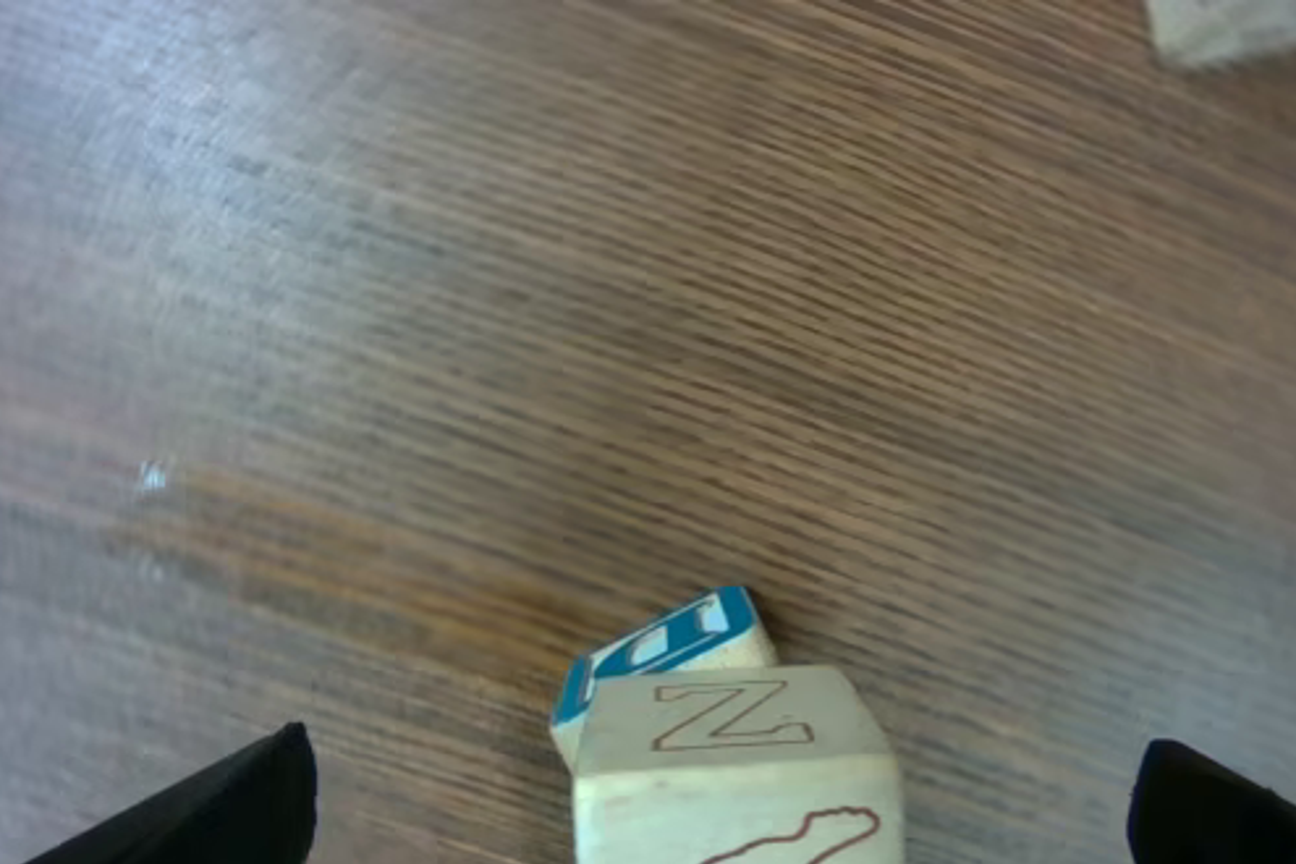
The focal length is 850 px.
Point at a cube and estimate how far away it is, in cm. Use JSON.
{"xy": [739, 807], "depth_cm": 8.1}
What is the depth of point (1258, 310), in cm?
13.9
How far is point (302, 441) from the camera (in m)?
0.130
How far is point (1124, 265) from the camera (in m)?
0.137
